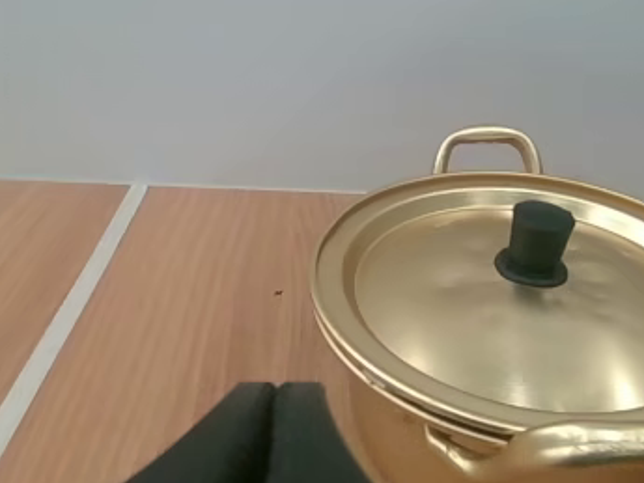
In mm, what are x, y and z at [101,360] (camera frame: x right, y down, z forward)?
(-100, 55, 338)

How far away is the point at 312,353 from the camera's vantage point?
0.344 m

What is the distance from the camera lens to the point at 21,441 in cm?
29.6

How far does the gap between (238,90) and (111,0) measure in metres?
0.088

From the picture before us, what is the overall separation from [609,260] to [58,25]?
1.108ft

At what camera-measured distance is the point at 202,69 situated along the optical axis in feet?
1.456

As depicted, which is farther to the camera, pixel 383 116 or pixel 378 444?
pixel 383 116

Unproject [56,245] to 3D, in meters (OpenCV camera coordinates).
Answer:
(-0.152, 0.002, 0.424)

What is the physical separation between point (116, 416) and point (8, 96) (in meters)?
0.251

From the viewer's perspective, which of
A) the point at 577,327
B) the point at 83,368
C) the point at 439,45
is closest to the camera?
the point at 577,327

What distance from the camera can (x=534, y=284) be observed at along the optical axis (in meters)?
0.259

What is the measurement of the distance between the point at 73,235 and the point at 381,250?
217 millimetres

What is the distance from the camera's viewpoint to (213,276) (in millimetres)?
399

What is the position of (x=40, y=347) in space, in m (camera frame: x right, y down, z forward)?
(-0.131, 0.050, 0.345)

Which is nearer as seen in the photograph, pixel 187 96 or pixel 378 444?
pixel 378 444

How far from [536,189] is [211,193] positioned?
0.229 m

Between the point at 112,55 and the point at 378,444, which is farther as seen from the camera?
the point at 112,55

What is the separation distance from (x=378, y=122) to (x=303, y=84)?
2.06 inches

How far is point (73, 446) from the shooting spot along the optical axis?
294 millimetres

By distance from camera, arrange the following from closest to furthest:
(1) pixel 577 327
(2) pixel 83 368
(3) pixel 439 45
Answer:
1. (1) pixel 577 327
2. (2) pixel 83 368
3. (3) pixel 439 45

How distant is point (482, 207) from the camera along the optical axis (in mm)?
329

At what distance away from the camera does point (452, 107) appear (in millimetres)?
447

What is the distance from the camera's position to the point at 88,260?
0.410 meters
